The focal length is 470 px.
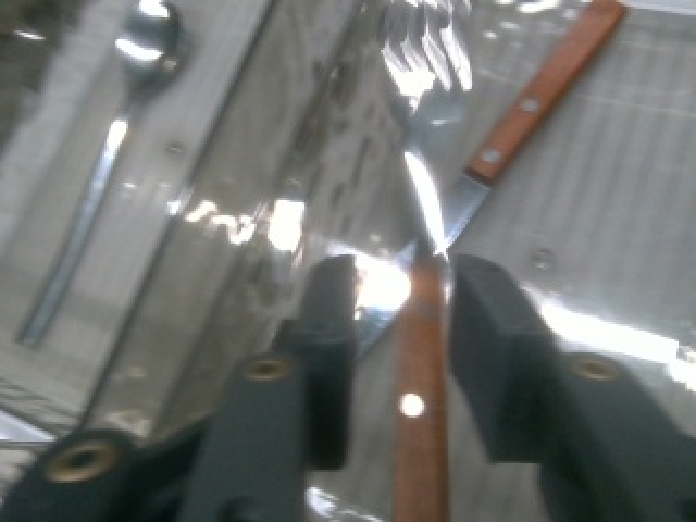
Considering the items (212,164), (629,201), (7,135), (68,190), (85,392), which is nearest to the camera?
(212,164)

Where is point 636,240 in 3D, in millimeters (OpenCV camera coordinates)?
(110, -8, 176)

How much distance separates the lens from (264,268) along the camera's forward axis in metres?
0.138

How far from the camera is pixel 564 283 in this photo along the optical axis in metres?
0.177

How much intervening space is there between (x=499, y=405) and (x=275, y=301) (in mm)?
87

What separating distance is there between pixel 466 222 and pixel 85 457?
0.529ft

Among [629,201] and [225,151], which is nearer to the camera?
[225,151]

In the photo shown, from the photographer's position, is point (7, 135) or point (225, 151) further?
point (7, 135)

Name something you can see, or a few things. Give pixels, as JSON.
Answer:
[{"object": "wooden-handled fork", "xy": [423, 381]}]

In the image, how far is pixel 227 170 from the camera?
15.0 cm

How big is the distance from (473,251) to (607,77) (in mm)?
97

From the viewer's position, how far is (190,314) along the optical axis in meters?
0.151

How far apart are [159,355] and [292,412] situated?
96 mm

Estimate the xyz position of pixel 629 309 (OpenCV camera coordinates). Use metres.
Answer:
(0.103, 0.018, 0.169)

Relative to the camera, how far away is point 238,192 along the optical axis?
15.7cm

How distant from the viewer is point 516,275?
18.2 cm

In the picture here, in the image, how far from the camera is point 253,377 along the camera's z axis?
69 mm

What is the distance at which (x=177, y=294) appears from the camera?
142 mm
